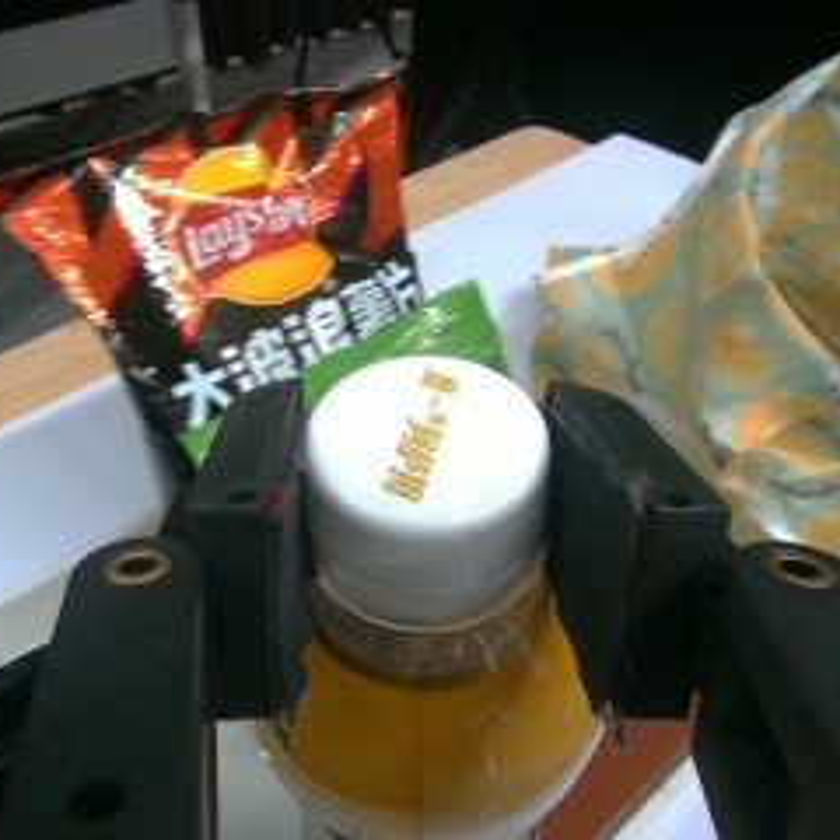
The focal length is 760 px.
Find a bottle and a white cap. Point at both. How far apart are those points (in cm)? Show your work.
Bottle: at (432, 743), depth ≈ 10.0 cm
White cap: at (428, 442), depth ≈ 9.5 cm
Offset across the image ≈ 4.0 cm
Depth offset = 10.0 − 9.5 = 0.5 cm
Distance = √(offset across the image² + depth offset²) = √(4.0² + 0.5²) = 4.0 cm
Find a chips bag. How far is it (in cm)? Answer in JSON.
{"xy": [211, 232], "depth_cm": 25.2}
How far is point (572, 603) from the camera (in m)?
0.090
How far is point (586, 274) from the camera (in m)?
0.363
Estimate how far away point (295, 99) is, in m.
0.280
